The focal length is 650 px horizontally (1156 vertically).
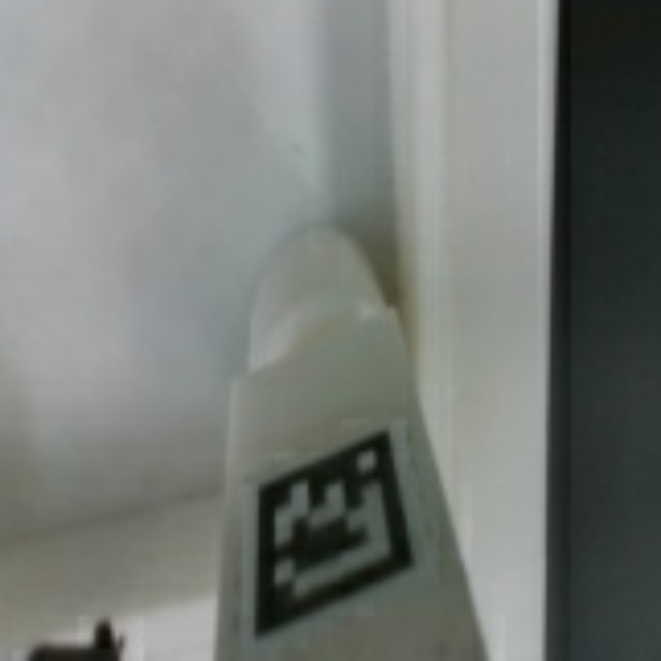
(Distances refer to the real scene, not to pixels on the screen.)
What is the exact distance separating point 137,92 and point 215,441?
5.0cm

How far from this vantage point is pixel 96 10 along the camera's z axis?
13.8cm

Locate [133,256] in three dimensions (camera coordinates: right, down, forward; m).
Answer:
(-0.045, -0.009, 0.150)

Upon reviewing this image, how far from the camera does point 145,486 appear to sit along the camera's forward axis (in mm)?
162

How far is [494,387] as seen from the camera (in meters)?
0.137

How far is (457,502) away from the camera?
0.142 metres

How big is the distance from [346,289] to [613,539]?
9.8 centimetres

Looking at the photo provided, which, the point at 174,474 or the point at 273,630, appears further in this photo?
the point at 174,474

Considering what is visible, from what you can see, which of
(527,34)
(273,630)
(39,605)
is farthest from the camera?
(39,605)

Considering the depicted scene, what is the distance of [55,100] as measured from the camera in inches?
5.54

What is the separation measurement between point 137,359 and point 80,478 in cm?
2.3

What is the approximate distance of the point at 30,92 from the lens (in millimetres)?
140

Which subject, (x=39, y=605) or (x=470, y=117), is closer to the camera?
(x=470, y=117)

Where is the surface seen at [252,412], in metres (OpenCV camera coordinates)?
(-0.013, 0.008, 0.111)

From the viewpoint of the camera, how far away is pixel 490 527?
0.144 metres

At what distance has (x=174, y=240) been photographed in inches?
5.90

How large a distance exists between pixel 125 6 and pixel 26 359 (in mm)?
52

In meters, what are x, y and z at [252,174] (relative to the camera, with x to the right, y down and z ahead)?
(-0.018, -0.020, 0.148)

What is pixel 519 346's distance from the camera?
0.136 metres

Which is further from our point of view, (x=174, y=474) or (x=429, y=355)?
(x=174, y=474)

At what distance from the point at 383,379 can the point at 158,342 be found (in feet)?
0.225

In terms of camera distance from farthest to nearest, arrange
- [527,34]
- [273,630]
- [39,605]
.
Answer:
[39,605], [527,34], [273,630]

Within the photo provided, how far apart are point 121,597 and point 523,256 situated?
96 mm
